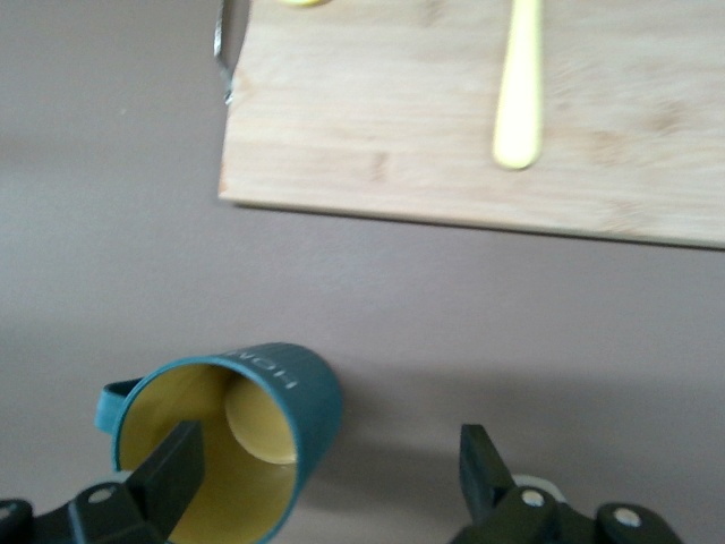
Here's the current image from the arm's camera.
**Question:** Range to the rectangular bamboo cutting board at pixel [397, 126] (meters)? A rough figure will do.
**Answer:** 0.26 meters, roughly.

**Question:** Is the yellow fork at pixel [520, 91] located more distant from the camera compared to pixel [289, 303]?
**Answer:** nope

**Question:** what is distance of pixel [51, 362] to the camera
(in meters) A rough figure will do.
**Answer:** Looks like 0.30 meters.

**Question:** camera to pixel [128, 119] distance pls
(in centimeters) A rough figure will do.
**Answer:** Approximately 30 centimeters.

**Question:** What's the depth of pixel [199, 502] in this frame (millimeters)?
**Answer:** Somewhere near 212 millimeters.

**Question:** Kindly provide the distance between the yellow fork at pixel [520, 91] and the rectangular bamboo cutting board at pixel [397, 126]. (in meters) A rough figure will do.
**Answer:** Best guess: 0.07 meters.

